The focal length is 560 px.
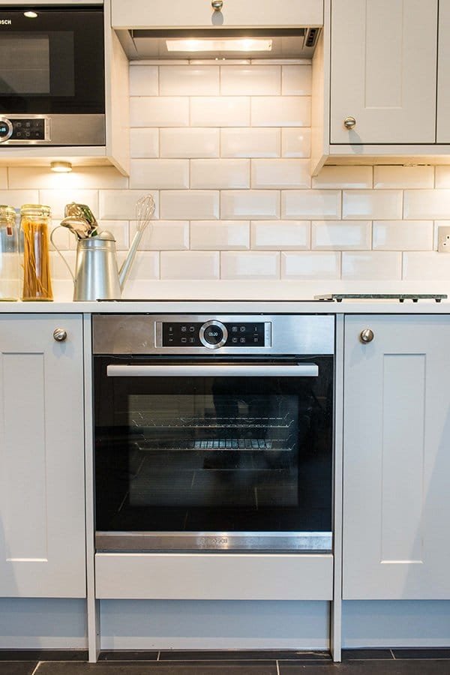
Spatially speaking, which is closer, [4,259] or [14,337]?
[14,337]

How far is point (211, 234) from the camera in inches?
81.0

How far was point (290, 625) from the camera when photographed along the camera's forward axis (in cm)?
159

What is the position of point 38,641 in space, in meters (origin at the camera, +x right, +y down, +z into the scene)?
(-0.53, 0.87, 1.61)

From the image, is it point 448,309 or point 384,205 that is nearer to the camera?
point 448,309

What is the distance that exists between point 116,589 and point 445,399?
1023mm

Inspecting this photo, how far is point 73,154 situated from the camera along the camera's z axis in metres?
1.76

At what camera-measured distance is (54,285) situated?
2.07m

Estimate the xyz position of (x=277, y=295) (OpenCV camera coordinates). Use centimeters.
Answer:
(19, -15, 205)

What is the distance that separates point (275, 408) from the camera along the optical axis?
1.52 metres

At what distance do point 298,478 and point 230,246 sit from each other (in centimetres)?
91

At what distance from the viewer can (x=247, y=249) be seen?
206 centimetres

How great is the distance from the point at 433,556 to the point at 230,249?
3.90ft

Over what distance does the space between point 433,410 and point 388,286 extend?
2.17 ft

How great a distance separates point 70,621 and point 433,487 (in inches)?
42.5

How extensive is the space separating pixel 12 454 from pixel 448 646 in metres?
1.34

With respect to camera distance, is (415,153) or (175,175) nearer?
(415,153)

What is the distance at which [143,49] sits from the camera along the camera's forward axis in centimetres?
193

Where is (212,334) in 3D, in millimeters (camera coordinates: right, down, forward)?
(-33, -9, 1500)

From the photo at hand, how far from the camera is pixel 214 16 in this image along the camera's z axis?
1.71 meters

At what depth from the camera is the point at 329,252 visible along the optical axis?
2.06 m
